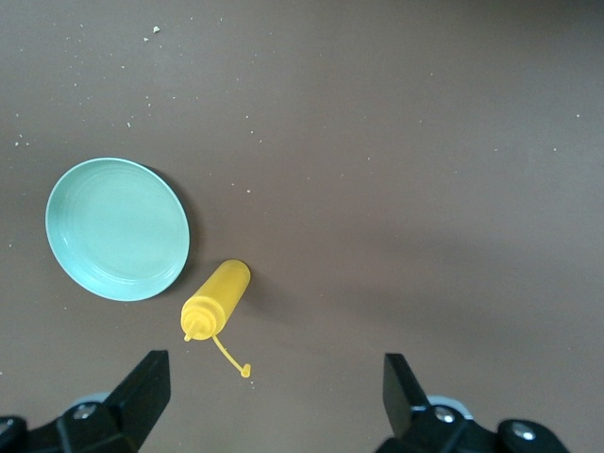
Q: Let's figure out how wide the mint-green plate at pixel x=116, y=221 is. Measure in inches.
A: 7.8 in
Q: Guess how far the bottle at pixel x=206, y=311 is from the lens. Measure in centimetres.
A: 37.4 cm
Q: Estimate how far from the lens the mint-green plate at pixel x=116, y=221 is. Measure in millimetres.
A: 503 mm
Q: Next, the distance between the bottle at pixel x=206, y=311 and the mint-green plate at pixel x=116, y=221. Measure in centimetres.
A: 22.6 cm
